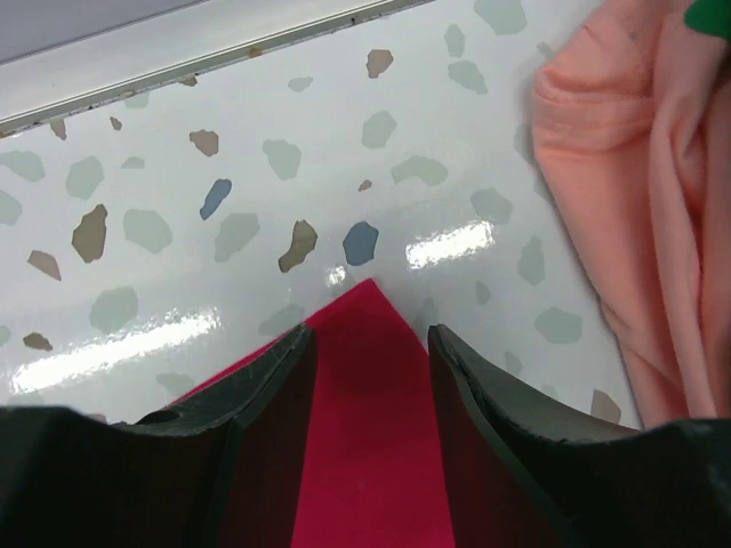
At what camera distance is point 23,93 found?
15.6 cm

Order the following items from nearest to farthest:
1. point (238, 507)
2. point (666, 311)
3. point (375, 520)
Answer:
point (238, 507) → point (666, 311) → point (375, 520)

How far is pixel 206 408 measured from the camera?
7.9 cm

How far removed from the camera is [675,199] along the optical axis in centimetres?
13.4

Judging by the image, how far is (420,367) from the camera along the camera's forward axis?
6.38 inches

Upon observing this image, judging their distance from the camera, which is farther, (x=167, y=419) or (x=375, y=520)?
(x=375, y=520)

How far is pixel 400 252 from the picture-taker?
161 mm

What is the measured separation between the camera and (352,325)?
16.1cm

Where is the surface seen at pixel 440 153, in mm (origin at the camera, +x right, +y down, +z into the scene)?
(23, -45, 160)

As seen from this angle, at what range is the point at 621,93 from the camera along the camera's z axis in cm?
14.8

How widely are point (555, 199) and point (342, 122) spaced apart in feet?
0.262

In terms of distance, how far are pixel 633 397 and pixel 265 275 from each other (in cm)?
14.2

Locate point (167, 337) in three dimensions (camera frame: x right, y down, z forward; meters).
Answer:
(-0.074, 0.020, 0.160)

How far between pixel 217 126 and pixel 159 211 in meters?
0.037

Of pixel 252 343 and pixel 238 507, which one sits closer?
pixel 238 507

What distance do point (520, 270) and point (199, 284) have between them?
0.378ft

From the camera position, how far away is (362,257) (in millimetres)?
161

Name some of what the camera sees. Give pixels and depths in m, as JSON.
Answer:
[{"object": "crimson cloth", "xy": [371, 422], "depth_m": 0.163}]
